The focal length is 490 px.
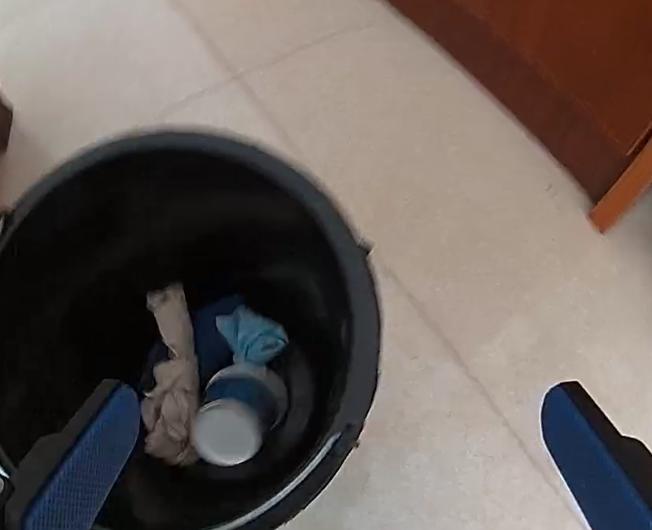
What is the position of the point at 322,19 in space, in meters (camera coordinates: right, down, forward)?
(-0.008, -0.379, 0.679)

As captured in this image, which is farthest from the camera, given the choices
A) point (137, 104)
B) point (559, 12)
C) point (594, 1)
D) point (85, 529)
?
point (137, 104)

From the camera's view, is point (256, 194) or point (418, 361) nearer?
point (256, 194)

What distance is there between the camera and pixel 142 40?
66.5 cm

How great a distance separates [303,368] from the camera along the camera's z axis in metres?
0.45

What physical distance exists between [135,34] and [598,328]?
785 millimetres

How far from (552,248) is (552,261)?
1.8cm

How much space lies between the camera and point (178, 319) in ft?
1.32

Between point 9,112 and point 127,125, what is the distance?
0.715 ft

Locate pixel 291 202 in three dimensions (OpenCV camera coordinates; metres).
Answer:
(-0.020, -0.035, 0.272)

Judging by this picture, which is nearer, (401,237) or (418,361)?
(418,361)

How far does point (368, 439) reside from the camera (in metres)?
0.44

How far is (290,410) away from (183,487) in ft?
0.43

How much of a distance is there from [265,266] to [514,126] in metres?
0.41

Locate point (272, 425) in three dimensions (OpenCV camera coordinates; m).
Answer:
(-0.048, 0.144, 0.414)

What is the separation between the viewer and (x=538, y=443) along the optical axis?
0.43 meters

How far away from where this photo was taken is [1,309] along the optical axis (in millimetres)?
255

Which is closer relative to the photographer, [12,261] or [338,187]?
[12,261]

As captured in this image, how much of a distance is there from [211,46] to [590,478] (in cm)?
71.7

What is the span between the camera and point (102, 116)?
0.60m

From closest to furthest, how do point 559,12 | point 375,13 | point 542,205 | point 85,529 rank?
point 85,529, point 559,12, point 542,205, point 375,13

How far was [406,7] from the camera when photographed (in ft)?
2.13

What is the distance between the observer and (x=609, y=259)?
1.695 feet
